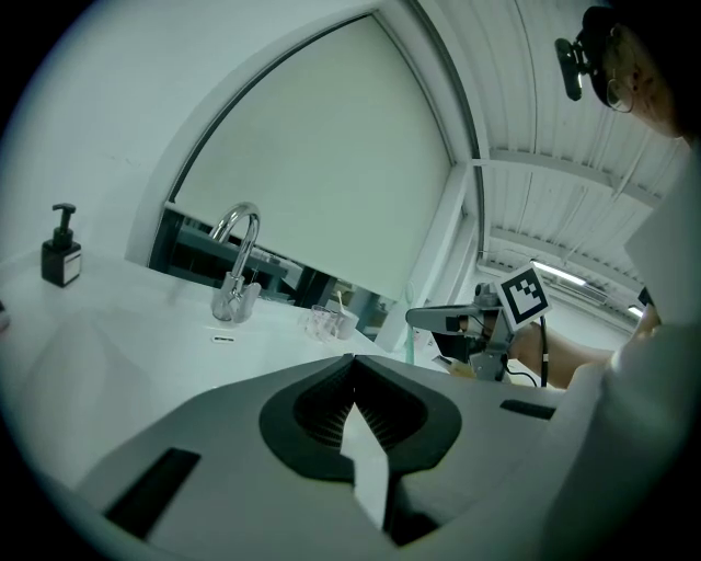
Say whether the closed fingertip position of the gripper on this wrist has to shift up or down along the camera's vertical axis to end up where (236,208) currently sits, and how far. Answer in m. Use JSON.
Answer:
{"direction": "up", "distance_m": 0.160}

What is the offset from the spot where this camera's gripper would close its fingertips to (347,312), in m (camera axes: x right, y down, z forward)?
(-0.020, 0.083, 0.533)

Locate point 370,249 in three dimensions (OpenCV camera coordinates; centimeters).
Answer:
(12.1, -17.8, 99.2)

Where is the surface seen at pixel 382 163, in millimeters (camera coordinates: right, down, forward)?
(182, -653, 822)

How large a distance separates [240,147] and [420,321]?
0.692 metres

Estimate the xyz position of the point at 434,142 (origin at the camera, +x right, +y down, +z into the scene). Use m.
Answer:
(0.728, -1.185, 1.112)

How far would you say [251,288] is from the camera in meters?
0.280

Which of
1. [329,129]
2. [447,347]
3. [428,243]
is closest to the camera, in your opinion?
[447,347]

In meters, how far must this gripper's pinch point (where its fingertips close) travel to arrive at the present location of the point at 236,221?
0.253

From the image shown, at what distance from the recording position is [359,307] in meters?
1.736

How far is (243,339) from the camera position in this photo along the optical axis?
32.8 cm

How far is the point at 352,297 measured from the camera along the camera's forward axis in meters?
1.844

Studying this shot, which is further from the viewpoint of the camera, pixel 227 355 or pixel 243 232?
pixel 243 232

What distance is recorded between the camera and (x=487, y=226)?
2.387 m

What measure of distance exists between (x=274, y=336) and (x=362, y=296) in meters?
1.387

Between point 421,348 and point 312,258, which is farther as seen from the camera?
point 421,348

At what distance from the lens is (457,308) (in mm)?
206

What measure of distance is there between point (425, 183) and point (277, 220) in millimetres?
1227

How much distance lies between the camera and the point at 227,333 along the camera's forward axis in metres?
0.308

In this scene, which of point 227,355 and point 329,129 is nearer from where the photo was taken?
point 227,355

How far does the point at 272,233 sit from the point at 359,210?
468 mm

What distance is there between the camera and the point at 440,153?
1242mm

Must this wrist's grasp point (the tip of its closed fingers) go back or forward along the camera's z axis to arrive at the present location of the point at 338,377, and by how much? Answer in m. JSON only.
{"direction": "back", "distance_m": 0.022}

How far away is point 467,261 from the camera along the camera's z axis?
2.869 meters

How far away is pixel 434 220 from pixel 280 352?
5.492 ft

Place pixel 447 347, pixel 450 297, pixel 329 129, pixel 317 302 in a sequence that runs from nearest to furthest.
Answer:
pixel 447 347, pixel 329 129, pixel 317 302, pixel 450 297

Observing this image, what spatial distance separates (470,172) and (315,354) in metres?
2.336
